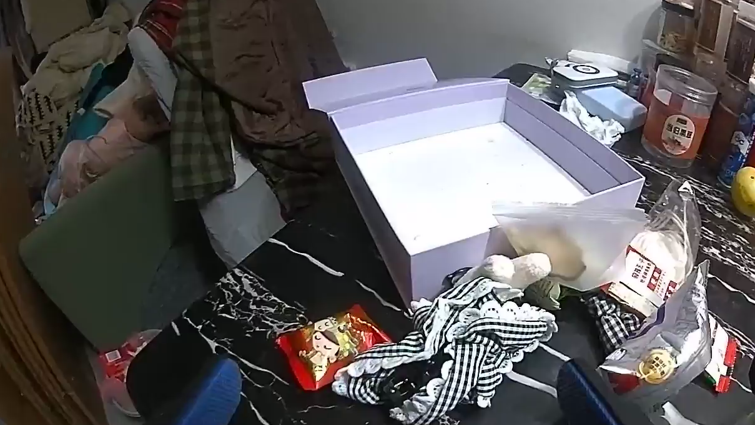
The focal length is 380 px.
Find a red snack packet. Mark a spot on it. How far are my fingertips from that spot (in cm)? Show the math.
Where the fingertips would meet: pixel (394, 345), depth ≈ 13.1 cm
Red snack packet: pixel (318, 349), depth ≈ 21.4 cm
Forward = object depth − fingertip depth = 21.4 − 13.1 = 8.3 cm
Right of the fingertips ≈ -4.4 cm
Down from the fingertips ≈ 2.5 cm
Straight-line distance = √(forward² + right² + down²) = √(8.3² + (-4.4)² + 2.5²) = 9.7 cm
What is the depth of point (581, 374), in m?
0.09
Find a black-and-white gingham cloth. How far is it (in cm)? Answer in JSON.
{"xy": [474, 324], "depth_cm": 19.6}
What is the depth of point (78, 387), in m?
0.77
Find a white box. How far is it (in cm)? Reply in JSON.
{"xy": [426, 151], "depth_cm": 40.9}
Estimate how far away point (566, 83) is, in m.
0.47
